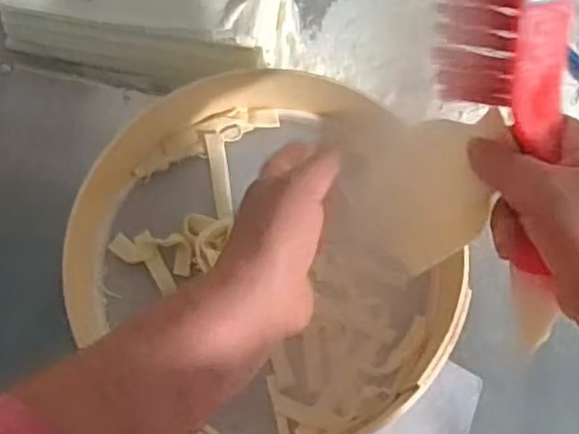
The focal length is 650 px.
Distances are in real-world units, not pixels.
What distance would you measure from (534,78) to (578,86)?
1.241 feet

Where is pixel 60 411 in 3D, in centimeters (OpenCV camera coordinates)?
(-10.5, 8.8, 30.6)

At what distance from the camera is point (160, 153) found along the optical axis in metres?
0.567

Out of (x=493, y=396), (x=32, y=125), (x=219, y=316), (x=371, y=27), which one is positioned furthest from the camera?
(x=371, y=27)

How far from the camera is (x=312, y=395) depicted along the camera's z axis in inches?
20.31

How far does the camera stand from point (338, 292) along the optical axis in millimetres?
540

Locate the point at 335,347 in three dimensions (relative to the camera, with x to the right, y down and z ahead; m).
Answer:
(0.036, 0.102, 0.527)

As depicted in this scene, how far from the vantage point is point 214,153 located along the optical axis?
568 millimetres

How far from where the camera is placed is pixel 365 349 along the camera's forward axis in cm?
52.6

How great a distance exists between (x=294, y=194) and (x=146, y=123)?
0.724ft

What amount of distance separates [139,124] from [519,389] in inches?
14.47

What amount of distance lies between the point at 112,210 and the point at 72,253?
0.067 meters

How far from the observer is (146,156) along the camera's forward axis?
56.0cm

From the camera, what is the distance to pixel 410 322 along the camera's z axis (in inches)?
20.98

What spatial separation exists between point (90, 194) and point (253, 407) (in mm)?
202

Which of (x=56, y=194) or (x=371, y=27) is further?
(x=371, y=27)

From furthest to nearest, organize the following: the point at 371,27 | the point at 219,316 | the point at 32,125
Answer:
the point at 371,27
the point at 32,125
the point at 219,316

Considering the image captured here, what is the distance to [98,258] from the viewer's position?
530 mm

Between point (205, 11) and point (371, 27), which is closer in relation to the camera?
point (205, 11)

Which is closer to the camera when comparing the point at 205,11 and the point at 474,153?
the point at 474,153

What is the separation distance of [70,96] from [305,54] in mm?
231

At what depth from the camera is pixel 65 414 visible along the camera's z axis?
305 mm

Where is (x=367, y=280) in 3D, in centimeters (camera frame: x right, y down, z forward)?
(6.4, 5.1, 54.4)
